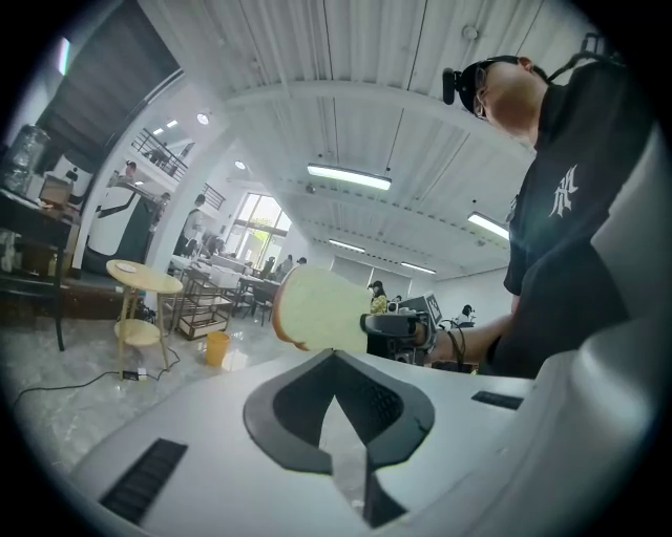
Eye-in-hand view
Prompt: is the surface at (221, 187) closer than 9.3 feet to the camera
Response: Nope.

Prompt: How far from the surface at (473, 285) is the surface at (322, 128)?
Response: I get 18 feet.

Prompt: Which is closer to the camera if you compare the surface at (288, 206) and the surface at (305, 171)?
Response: Pretty sure it's the surface at (305, 171).

